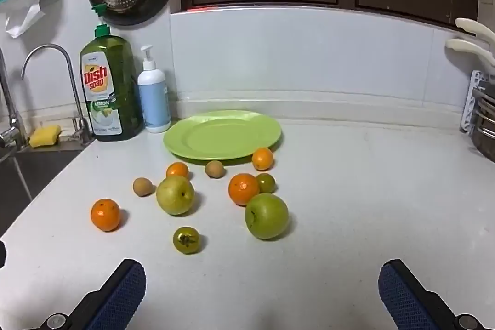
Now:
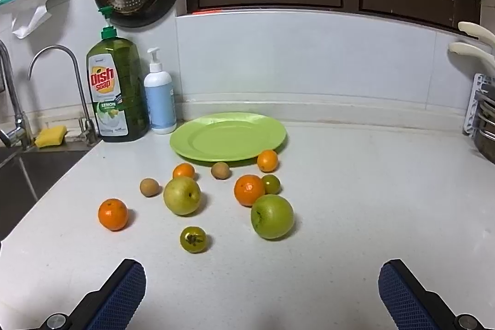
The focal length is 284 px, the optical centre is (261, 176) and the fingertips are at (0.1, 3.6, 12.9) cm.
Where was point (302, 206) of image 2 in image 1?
[297, 205]
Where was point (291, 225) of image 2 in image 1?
[285, 225]
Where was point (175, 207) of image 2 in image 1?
[168, 206]
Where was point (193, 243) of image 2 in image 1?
[186, 244]
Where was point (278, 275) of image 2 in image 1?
[272, 276]
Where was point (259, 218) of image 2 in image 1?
[253, 217]
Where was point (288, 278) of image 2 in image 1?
[282, 280]
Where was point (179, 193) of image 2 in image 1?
[171, 192]
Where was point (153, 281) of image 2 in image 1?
[149, 282]
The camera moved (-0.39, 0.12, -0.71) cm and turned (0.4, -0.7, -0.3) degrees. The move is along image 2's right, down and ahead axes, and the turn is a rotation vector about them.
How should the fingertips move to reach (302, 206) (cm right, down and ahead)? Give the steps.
In image 1: (297, 205)
Lens distortion: small
Corrected for the turn = (297, 205) rotated by (-0.4, 0.7, 0.3) degrees = (300, 207)
Disparity in x = 300 - 302 = -2 px, too small to triangulate
Depth by eye: about 37.6 cm
Right of the camera = (x - centre x) * depth / focal length = (302 - 261) * 37.6 / 284 = 5.4 cm
Down from the camera = (y - centre y) * depth / focal length = (206 - 176) * 37.6 / 284 = 4.0 cm
From the fingertips = (right, down, depth) - fingertips = (5.4, 4.0, 37.6) - (0.1, 3.6, 12.9) = (5.3, 0.4, 24.7) cm
Between the fingers? no
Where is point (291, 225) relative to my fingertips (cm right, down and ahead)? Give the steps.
In image 1: (285, 225)
Lens distortion: small
Corrected for the turn = (285, 225) rotated by (-0.4, 0.7, 0.3) degrees = (288, 227)
Disparity in x = 288 - 291 = -3 px, too small to triangulate
Depth by eye: about 31.2 cm
Right of the camera = (x - centre x) * depth / focal length = (291 - 261) * 31.2 / 284 = 3.3 cm
Down from the camera = (y - centre y) * depth / focal length = (225 - 176) * 31.2 / 284 = 5.4 cm
From the fingertips = (right, down, depth) - fingertips = (3.3, 5.4, 31.2) - (0.1, 3.6, 12.9) = (3.2, 1.8, 18.3) cm
Between the fingers? no
